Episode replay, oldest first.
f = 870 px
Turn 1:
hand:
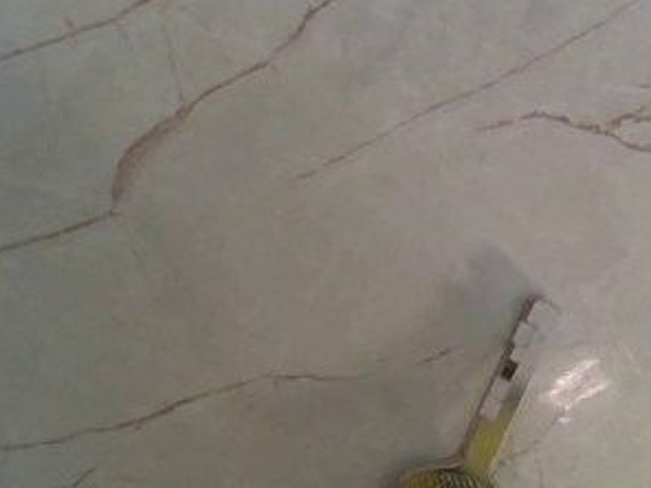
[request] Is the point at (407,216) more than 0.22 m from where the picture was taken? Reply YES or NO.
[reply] NO
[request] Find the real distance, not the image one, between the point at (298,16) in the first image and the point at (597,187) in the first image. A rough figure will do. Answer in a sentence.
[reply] Taking depth into account, the point at (298,16) in the first image and the point at (597,187) in the first image are 0.04 m apart.
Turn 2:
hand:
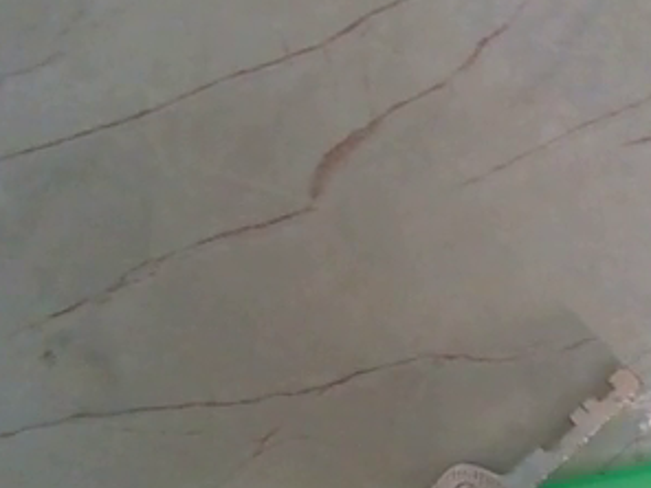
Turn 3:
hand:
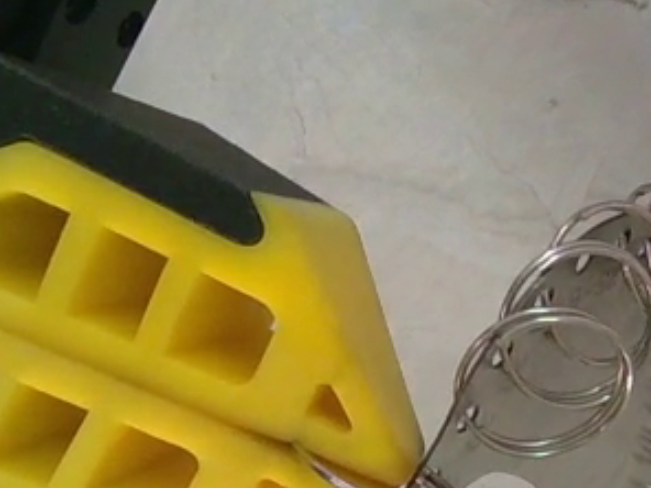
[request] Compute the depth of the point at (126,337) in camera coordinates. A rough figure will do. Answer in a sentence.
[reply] From the lens, the point at (126,337) is about 0.10 m away.
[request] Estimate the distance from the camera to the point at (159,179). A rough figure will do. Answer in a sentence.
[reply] The z-distance from the camera to the point at (159,179) is 0.09 m.
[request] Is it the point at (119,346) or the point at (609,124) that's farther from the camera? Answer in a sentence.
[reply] Of the point at (119,346) and the point at (609,124), the more distant from the viewpoint is the point at (609,124).
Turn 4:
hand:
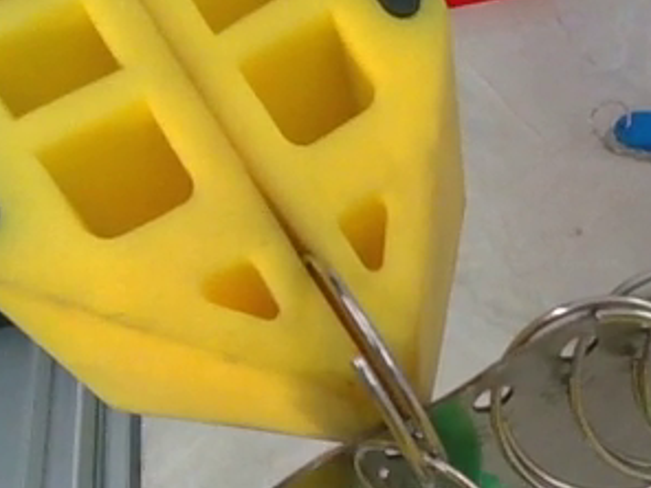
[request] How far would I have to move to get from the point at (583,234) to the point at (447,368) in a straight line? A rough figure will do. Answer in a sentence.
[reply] A straight line from the point at (583,234) to the point at (447,368) would be 0.08 m long.
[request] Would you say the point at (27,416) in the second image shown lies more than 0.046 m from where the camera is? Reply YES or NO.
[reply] YES
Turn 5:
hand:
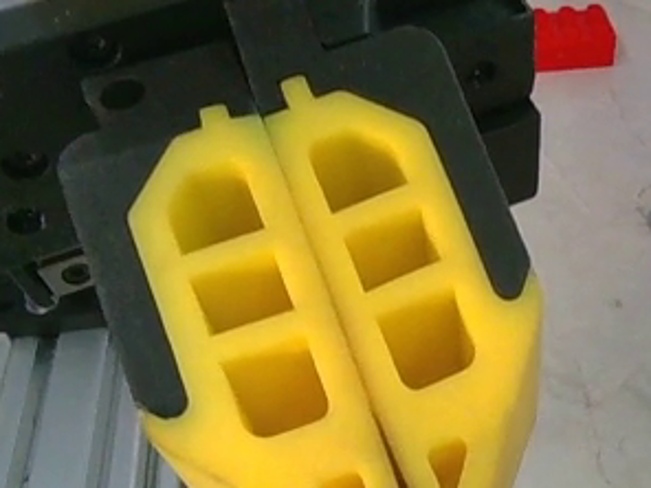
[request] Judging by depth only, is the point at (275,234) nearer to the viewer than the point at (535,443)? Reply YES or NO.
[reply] YES
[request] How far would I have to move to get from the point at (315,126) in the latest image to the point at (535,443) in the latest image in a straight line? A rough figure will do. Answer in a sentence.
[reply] As the crow flies, the point at (315,126) in the latest image to the point at (535,443) in the latest image is 0.23 m.
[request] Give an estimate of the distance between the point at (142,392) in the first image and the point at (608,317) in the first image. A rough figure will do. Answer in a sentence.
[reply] The distance separating the point at (142,392) in the first image and the point at (608,317) in the first image is roughly 0.05 m.
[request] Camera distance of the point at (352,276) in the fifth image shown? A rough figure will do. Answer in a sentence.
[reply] The point at (352,276) in the fifth image shown sits 0.11 m from the camera.
